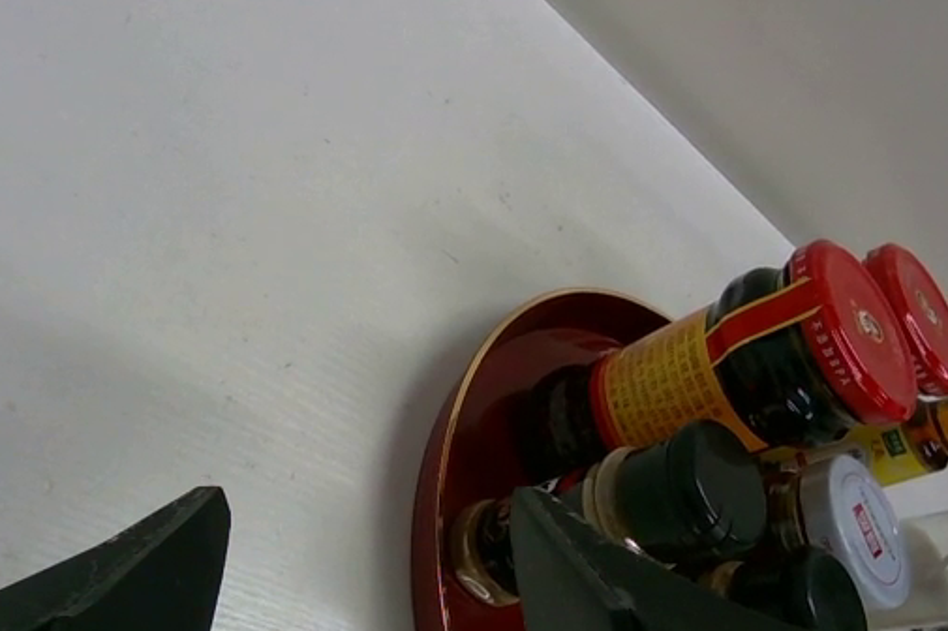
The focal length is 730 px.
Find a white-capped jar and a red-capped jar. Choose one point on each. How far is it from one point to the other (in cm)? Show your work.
White-capped jar: pixel (830, 506), depth ≈ 26.9 cm
Red-capped jar: pixel (918, 303), depth ≈ 28.3 cm
Difference in the image plane ≈ 8.9 cm
Depth difference = 28.3 - 26.9 = 1.4 cm
Total distance = √(difference in the image plane² + depth difference²) = √(8.9² + 1.4²) = 9.0 cm
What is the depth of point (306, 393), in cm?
26.7
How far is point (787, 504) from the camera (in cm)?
28.4
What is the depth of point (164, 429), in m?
0.230
